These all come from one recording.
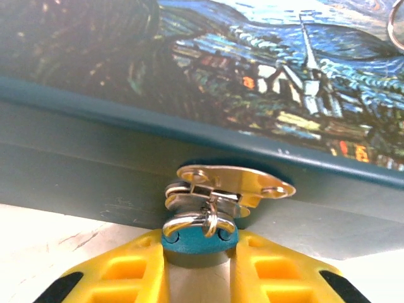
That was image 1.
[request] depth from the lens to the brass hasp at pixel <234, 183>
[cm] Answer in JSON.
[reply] {"answer_cm": 5.7}
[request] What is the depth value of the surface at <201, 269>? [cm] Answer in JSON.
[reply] {"answer_cm": 9.6}
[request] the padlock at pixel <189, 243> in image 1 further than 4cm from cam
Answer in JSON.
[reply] {"answer": true}
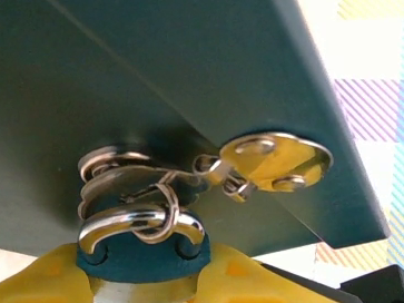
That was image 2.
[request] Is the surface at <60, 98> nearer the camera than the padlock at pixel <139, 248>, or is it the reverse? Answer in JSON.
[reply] {"answer": "surface at <60, 98>"}
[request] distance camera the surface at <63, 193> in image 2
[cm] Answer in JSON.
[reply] {"answer_cm": 9.4}
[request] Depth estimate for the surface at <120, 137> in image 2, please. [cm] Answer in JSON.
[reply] {"answer_cm": 7.6}
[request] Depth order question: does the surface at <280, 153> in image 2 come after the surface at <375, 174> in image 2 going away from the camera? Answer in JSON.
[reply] {"answer": false}
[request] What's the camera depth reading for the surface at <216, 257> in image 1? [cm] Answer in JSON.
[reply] {"answer_cm": 8.0}
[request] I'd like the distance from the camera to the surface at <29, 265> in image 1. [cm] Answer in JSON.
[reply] {"answer_cm": 8.7}
